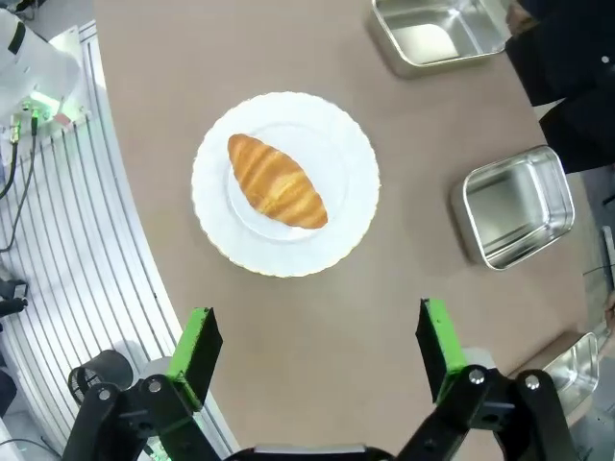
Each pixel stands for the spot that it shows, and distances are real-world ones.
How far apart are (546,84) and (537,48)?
0.077 meters

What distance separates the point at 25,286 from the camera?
506 millimetres

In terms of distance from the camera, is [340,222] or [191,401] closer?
[191,401]

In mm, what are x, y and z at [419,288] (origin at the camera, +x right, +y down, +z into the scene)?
(141, 65, 422)

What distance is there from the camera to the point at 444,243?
16.77 inches

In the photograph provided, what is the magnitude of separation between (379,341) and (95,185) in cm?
53.0

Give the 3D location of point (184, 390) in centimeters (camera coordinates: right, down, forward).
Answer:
(-3.9, 4.8, 9.8)

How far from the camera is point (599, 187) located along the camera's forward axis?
55.20 inches

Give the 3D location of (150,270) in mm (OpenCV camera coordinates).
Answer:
(-262, 55, 537)

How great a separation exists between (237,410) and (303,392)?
89mm

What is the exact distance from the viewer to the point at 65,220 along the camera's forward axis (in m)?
0.528

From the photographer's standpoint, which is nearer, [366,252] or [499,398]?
[499,398]

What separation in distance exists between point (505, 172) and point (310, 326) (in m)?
0.339

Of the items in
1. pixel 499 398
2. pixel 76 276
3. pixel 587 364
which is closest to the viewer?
pixel 499 398

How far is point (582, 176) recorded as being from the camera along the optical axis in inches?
54.97

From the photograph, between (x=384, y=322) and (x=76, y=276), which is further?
(x=76, y=276)

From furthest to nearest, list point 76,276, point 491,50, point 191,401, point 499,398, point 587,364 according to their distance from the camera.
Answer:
point 76,276 > point 587,364 > point 491,50 > point 191,401 > point 499,398

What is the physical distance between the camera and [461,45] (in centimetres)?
42.4

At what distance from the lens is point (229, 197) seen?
15.80 inches

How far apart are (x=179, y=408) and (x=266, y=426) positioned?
0.384 metres

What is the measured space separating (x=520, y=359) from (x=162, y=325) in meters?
0.573

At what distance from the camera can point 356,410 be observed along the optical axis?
413 mm

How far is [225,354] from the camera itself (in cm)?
40.6
